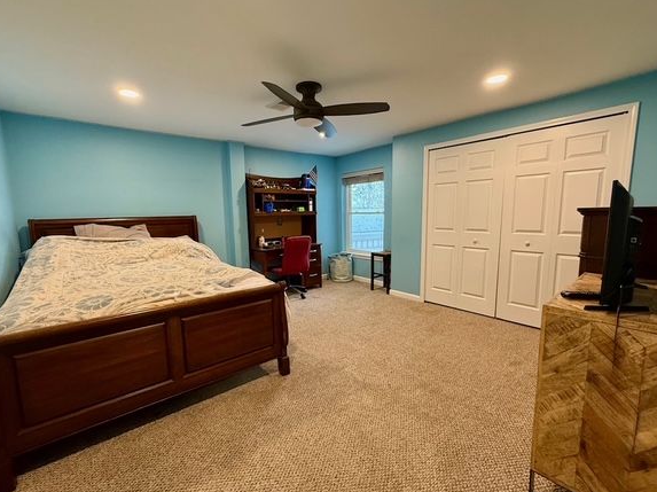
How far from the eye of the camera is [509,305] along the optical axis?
346 cm

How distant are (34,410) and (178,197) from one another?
3134 mm

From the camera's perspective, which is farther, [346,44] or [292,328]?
[292,328]

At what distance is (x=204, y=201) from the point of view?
4348 millimetres

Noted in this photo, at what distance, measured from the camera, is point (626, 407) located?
106cm

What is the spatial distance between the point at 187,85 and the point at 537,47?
264 cm

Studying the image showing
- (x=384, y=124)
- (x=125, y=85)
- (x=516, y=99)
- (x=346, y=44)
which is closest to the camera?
(x=346, y=44)

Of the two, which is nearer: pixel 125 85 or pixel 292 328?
pixel 125 85

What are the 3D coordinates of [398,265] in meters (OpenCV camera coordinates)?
(1.04, 0.30, 4.56)

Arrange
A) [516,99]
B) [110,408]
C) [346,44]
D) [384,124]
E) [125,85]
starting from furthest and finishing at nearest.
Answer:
1. [384,124]
2. [516,99]
3. [125,85]
4. [346,44]
5. [110,408]

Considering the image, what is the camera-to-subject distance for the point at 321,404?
6.55ft

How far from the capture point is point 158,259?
3.19m

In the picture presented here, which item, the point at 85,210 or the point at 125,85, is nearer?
the point at 125,85

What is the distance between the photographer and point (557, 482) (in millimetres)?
1214

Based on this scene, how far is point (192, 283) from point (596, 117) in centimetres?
372

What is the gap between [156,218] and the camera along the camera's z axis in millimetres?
3859

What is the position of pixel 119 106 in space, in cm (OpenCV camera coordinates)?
(-207, -138, 295)

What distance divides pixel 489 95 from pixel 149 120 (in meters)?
3.60

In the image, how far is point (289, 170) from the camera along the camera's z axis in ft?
17.5

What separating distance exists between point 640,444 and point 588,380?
22 centimetres

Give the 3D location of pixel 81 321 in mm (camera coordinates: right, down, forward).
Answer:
(-1289, 397, 1526)

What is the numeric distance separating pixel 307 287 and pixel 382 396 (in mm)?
3041

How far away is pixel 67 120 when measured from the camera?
3.30 meters
